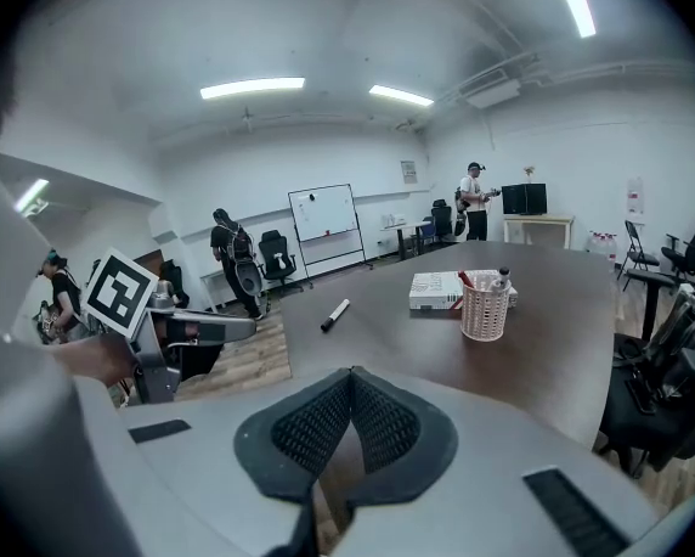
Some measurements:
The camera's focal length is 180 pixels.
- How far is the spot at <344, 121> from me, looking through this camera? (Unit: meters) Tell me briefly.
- Depth: 3.12 m.
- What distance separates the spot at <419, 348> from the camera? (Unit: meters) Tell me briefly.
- It's about 0.31 m away.
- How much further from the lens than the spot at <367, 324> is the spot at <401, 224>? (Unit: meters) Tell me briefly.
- 3.12 m, approximately.
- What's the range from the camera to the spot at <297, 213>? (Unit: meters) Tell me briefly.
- Its depth is about 3.18 m.
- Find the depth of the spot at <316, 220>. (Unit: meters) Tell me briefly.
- Maybe 3.33 m.
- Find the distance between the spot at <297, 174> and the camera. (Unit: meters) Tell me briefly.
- The camera is 3.12 m from the spot at <297, 174>.
